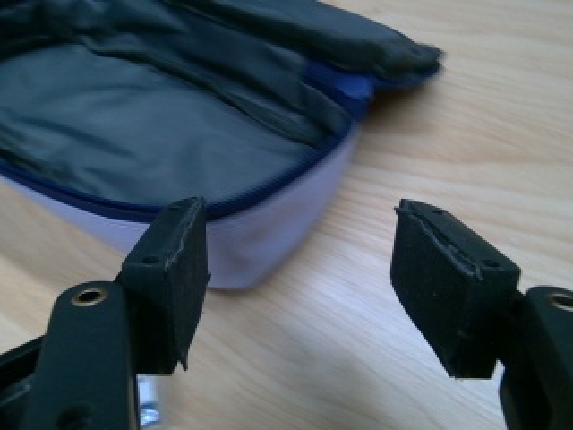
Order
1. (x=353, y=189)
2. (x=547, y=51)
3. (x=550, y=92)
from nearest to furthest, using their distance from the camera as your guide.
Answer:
(x=353, y=189)
(x=550, y=92)
(x=547, y=51)

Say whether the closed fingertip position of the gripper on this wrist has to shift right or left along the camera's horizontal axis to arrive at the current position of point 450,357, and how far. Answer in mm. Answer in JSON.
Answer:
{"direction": "right", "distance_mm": 29}

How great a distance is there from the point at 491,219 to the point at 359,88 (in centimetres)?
7.7

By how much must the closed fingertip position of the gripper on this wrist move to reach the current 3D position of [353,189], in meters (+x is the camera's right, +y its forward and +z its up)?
(0.026, 0.062, 0.018)

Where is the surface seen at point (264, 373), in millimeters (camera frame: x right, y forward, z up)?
(-8, 129, -53)

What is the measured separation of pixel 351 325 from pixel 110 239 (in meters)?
0.10

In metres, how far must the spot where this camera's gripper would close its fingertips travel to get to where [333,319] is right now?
0.04

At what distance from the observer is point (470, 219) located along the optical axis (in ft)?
0.54

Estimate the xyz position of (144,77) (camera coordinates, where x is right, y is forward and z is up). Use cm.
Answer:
(-8.2, 21.9, 7.9)

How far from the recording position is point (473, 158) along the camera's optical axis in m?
0.18

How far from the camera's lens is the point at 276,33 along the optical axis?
0.571 feet

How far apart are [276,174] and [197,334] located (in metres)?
0.07

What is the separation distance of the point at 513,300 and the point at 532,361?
1.1cm

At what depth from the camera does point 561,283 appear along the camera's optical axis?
14.6 centimetres

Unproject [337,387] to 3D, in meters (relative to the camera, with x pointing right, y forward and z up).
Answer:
(0.016, 0.126, -0.056)

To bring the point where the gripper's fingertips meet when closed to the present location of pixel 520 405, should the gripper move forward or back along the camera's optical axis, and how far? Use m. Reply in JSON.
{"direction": "back", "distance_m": 0.047}

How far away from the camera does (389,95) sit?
212 mm

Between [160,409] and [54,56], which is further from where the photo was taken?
[54,56]

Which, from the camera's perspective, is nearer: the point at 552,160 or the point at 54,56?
the point at 552,160

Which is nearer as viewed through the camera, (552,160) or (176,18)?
(552,160)

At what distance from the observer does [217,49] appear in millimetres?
199

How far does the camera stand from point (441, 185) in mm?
174

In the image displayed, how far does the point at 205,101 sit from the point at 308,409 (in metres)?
0.15

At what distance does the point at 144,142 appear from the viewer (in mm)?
189

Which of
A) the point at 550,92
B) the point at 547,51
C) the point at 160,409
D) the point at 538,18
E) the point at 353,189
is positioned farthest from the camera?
the point at 538,18

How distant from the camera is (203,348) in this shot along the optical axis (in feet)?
0.44

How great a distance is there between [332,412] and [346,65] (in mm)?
127
